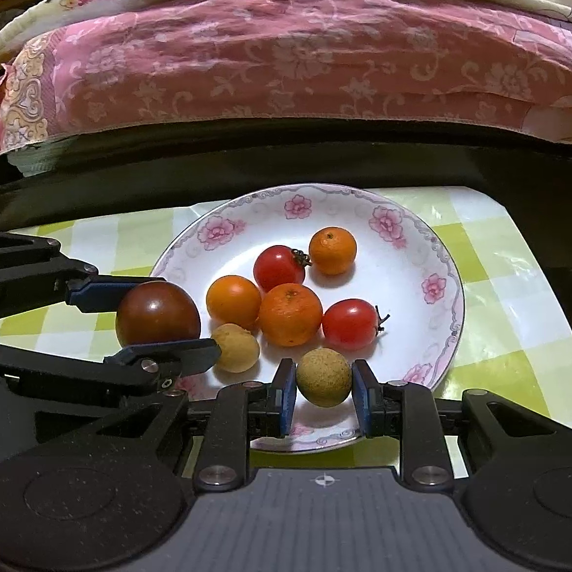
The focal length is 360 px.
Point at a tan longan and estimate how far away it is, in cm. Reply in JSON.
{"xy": [235, 347], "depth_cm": 17.9}
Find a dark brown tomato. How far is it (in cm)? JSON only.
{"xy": [158, 312], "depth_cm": 15.1}
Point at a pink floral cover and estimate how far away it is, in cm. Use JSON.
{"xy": [305, 62], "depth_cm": 23.0}
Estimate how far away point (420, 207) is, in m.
0.272
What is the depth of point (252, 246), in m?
0.250
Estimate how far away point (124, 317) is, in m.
0.149
